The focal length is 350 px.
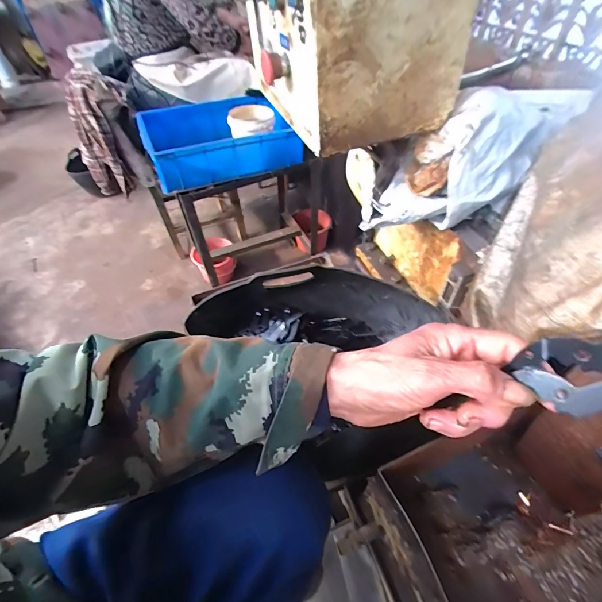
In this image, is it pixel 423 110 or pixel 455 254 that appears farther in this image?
pixel 455 254

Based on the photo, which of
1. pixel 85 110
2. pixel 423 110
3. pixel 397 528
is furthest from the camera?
pixel 85 110

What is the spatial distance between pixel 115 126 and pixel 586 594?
1.897 meters

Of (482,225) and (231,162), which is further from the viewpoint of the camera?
(231,162)

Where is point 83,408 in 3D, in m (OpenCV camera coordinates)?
(-0.168, 0.083, 0.269)

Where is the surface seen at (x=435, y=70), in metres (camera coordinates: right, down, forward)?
(0.162, -0.279, 0.423)

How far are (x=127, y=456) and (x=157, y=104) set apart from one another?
1.664 m

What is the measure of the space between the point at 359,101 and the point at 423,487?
534 millimetres

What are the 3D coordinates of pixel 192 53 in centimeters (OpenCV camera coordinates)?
(-45.6, -104.4, 147.3)

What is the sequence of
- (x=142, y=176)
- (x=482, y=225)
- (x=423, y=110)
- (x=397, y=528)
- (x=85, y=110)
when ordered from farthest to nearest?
1. (x=142, y=176)
2. (x=85, y=110)
3. (x=482, y=225)
4. (x=423, y=110)
5. (x=397, y=528)

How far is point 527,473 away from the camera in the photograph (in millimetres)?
553

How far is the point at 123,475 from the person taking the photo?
0.305 meters

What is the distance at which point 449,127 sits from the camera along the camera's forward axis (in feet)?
1.519

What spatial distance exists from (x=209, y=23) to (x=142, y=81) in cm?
43.3

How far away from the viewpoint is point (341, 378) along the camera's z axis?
247mm

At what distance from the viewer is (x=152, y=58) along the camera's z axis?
1475 millimetres

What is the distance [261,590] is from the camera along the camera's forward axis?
0.959ft

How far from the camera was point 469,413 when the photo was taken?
0.223 meters

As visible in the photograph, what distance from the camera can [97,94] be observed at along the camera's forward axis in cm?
142.5

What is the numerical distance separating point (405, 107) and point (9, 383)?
497mm

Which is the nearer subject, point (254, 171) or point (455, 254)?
point (455, 254)

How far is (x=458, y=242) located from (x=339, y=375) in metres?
0.421

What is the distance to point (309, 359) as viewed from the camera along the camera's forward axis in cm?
25.4
